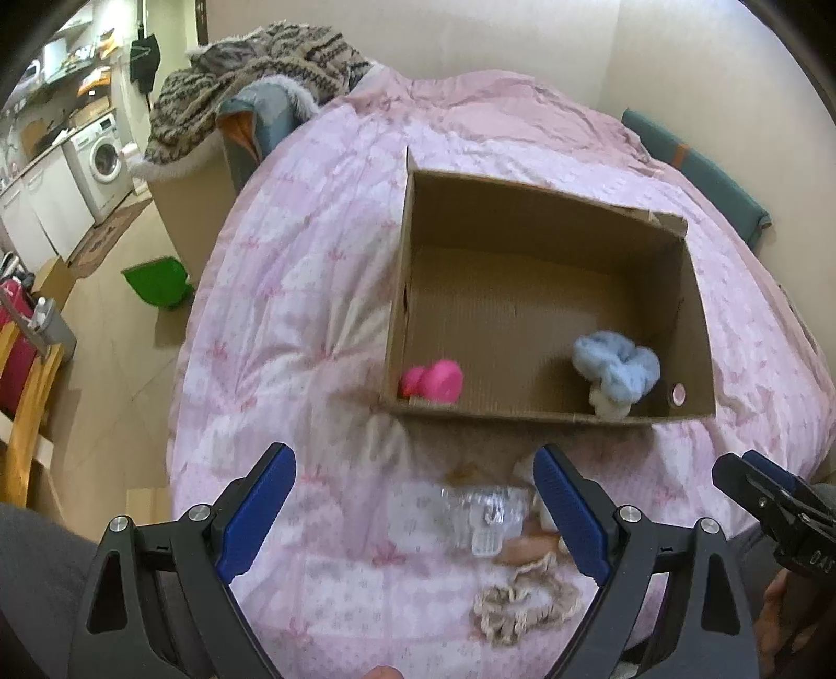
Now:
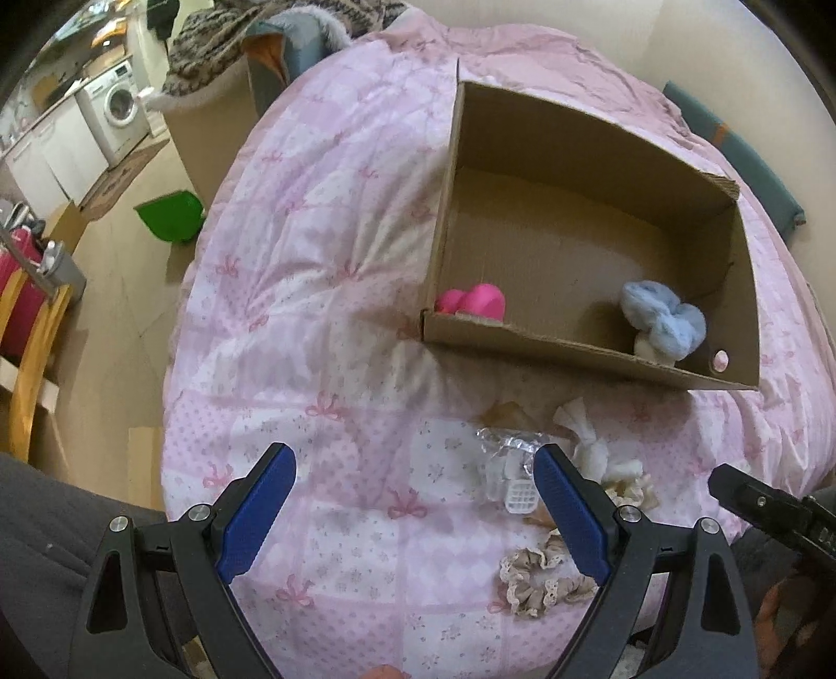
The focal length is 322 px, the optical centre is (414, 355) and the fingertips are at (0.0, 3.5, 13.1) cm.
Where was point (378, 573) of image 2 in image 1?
[367, 613]
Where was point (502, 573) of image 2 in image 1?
[476, 607]
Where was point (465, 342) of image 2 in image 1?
[429, 414]
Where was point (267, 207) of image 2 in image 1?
[248, 294]
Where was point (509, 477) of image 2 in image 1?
[474, 526]
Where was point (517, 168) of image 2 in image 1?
[470, 242]
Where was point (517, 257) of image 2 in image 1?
[473, 328]
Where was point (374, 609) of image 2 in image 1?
[367, 643]
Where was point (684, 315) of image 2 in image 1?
[636, 360]
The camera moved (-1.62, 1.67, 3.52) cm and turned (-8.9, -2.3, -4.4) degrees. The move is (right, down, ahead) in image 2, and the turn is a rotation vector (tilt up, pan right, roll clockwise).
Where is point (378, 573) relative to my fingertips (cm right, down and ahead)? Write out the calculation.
In image 1: (367, 613)
Lens distortion: too large to triangulate
Depth by eye ≈ 16.1 cm
Right of the camera ≈ -2.2 cm
Down from the camera ≈ 13.2 cm
From the fingertips = (right, down, depth) - fingertips = (-2.2, 13.2, 16.1) - (0.0, 3.5, 13.1) = (-2.2, 9.7, 3.0) cm
Between the fingers? no
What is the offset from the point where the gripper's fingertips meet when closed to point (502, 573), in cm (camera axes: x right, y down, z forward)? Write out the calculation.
In image 1: (476, 607)
Lens distortion: too large to triangulate
Depth by eye ≈ 16.1 cm
Right of the camera ≈ 5.5 cm
Down from the camera ≈ 13.5 cm
From the fingertips = (right, down, depth) - fingertips = (5.5, 13.5, 16.1) - (0.0, 3.5, 13.1) = (5.5, 10.0, 3.0) cm
Between the fingers? no
